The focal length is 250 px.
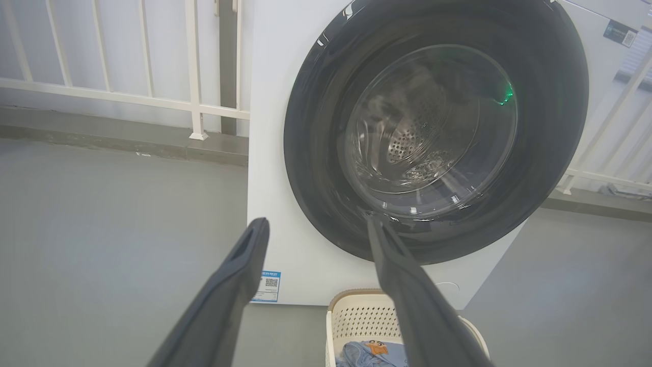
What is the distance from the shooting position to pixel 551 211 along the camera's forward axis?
129.6 cm

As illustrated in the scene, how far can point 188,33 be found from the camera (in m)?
0.914

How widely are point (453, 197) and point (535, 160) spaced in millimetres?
147

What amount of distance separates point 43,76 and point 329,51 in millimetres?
1305

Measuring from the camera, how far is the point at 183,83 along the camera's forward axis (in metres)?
1.029

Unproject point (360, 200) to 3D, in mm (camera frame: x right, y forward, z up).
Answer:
(66, 459, -39)

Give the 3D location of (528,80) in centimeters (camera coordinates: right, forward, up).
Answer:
(30.6, 36.4, 14.8)

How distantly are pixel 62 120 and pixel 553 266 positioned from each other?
6.612 ft

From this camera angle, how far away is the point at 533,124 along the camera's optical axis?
0.394 meters

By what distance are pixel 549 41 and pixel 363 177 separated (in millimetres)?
335

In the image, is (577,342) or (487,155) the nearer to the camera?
(487,155)

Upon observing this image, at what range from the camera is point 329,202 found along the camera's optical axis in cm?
43.0

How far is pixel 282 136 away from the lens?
0.396 meters

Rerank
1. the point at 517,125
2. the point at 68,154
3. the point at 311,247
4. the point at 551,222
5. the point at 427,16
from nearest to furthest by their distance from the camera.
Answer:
the point at 427,16, the point at 517,125, the point at 311,247, the point at 68,154, the point at 551,222

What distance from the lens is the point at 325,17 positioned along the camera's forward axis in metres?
0.327

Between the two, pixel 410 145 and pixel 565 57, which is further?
pixel 410 145

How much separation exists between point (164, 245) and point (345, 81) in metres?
0.652

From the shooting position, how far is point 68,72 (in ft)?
3.095

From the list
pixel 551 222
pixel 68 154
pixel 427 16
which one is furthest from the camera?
pixel 551 222

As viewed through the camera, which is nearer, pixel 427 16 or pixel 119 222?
pixel 427 16

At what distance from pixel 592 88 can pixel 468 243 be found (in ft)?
1.106

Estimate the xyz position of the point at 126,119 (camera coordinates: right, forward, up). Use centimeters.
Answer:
(-88.1, 110.9, 26.9)

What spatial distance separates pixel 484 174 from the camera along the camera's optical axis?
0.466 meters
